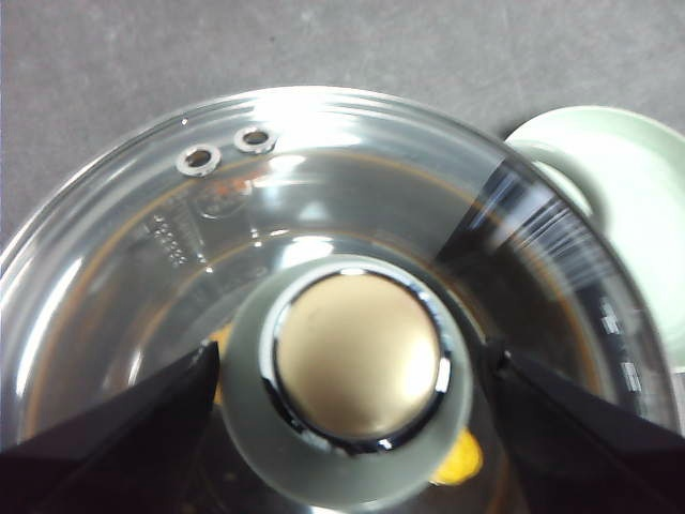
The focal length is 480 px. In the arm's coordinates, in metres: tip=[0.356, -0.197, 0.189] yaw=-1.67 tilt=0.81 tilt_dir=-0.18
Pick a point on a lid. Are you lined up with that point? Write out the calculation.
Lid: pixel (237, 197)
Where the gripper would land if it went straight down: (350, 355)
Gap right in the picture ≈ -0.046 m
Gap up in the picture ≈ 0.084 m
Picture right, in the arm's axes = (cos(yaw), sin(yaw)) = (cos(-1.67), sin(-1.67)) = (-0.099, -0.995)
Picture up, in the arm's axes = (-sin(yaw), cos(yaw)) = (0.995, -0.099)
Move = gap right * picture right + gap up * picture up = -0.046 * (-0.099, -0.995) + 0.084 * (0.995, -0.099) = (0.088, 0.037) m
Goal = tip + move = (0.356, -0.197) + (0.088, 0.037) = (0.444, -0.160) m
Length of the move = sqrt(0.088^2 + 0.037^2) = 0.095 m
Lined up (within 0.02 m)? 0.095 >= 0.02, so no
